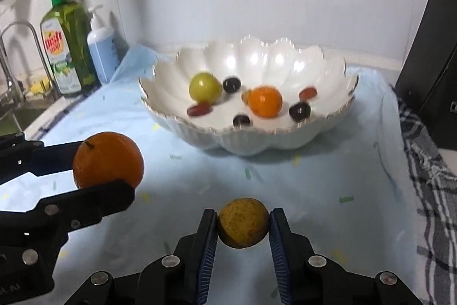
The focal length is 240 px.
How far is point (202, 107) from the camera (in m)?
0.318
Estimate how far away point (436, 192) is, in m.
0.206
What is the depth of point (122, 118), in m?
0.340
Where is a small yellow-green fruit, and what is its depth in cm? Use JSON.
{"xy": [242, 221], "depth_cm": 10.9}
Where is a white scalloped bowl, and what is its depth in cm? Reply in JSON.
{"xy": [279, 65], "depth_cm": 38.5}
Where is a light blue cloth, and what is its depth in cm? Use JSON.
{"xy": [344, 191], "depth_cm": 21.5}
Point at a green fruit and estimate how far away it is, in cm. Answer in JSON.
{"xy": [205, 88], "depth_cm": 31.4}
